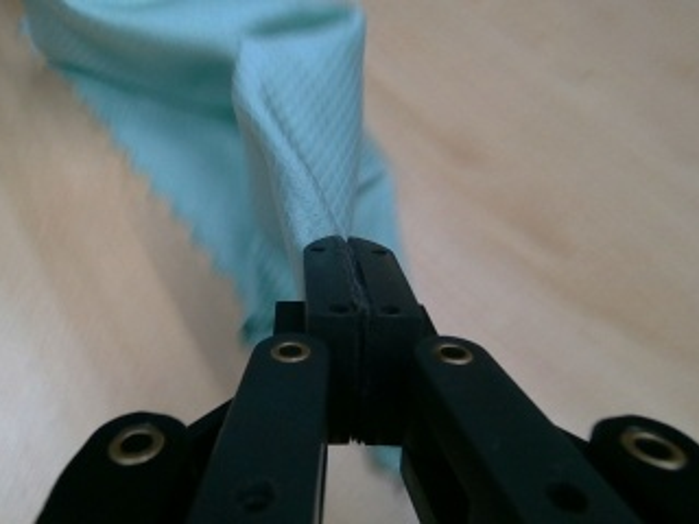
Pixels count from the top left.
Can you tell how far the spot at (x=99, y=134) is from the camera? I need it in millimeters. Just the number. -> 187
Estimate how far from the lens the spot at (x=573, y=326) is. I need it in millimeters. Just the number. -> 190
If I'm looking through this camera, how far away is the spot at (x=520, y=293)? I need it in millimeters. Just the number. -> 192
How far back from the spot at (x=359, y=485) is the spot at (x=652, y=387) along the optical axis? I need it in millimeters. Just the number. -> 41
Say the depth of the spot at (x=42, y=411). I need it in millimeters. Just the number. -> 132
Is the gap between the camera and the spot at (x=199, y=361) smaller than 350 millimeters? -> yes
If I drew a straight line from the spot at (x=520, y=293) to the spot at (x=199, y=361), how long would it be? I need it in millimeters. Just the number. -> 124
